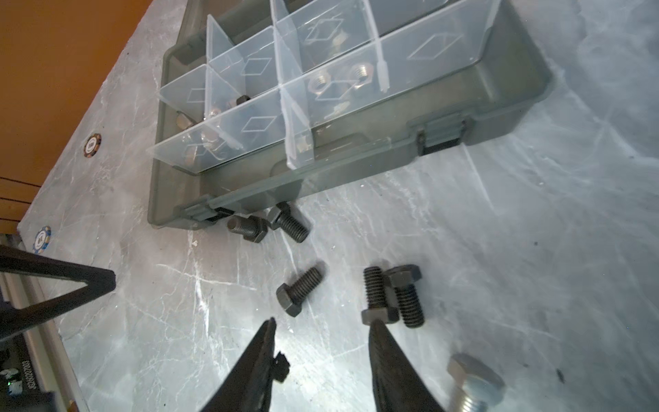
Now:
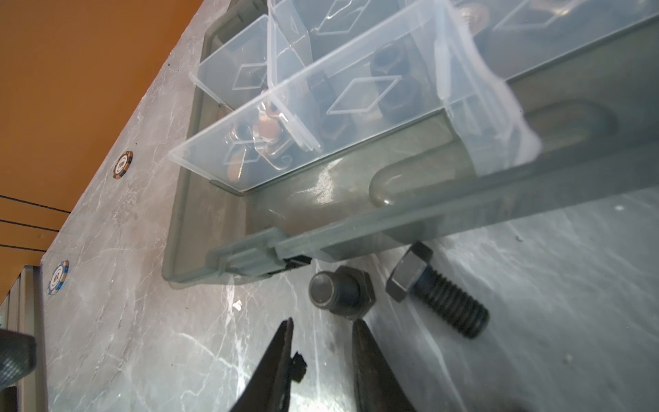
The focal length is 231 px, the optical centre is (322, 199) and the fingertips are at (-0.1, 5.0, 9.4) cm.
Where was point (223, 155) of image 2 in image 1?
[181, 150]
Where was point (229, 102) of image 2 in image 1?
[184, 110]
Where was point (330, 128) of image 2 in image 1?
[249, 136]
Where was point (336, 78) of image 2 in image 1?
[246, 113]
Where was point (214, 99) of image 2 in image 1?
[173, 108]
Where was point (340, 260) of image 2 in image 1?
[250, 213]
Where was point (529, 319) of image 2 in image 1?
[324, 234]
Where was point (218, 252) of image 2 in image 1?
[179, 207]
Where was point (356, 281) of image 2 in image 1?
[256, 222]
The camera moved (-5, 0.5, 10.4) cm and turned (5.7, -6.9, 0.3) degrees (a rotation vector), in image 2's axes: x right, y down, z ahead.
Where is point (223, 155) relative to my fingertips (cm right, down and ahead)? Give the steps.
In image 1: (181, 150)
Lens distortion: small, but non-square pixels can throw off triangulation
Depth by eye ≈ 13.7 cm
Right of the camera = (x - centre x) * depth / focal length = (223 - 322) * 13.7 / 231 = -5.9 cm
Down from the camera = (y - centre y) * depth / focal length = (155 - 199) * 13.7 / 231 = -2.6 cm
Offset = (right, down, depth) - fingertips = (-5.9, -2.6, 13.7) - (-0.1, 5.0, 9.4) = (-5.8, -7.6, 4.3) cm
Is that point where the fingertips would close? no
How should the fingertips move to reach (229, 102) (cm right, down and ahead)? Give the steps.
In image 1: (184, 110)
Lens distortion: small
With the camera's turn undone = (184, 110) rotated by (-5.7, 6.9, -0.3) degrees = (223, 141)
Parallax in y = 141 - 102 = 39 px
Pixels from centre = 141 - 199 = -58 px
Depth = (focal length * move down - pixels from centre * move ahead) / parallax = (231 * 0.5 - (-58) * 10.4) / 39 = (115.5 - (-603.2)) / 39 = 718.7 / 39 = 18.4 cm
Right of the camera ≈ -7.4 cm
Down from the camera ≈ -7.2 cm
Offset = (right, down, depth) - fingertips = (-7.4, -7.2, 18.4) - (-0.1, 5.0, 9.4) = (-7.3, -12.2, 9.0) cm
Is that point where the fingertips would close? no
